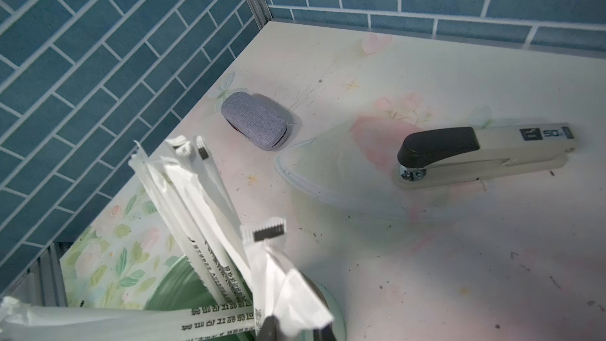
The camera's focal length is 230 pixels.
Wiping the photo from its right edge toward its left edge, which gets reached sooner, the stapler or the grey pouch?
the stapler
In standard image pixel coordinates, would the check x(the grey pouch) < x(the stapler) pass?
yes
